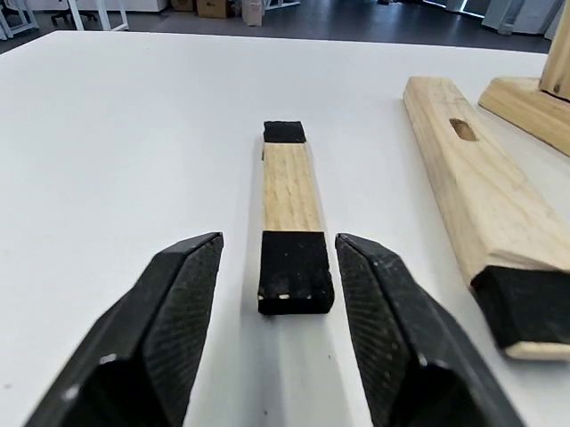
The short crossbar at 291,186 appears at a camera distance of 14 cm.
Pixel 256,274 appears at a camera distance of 12 cm.
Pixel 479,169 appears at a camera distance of 14 cm.
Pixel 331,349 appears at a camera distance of 10 cm.
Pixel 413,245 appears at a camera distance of 13 cm.
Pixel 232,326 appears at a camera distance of 10 cm.
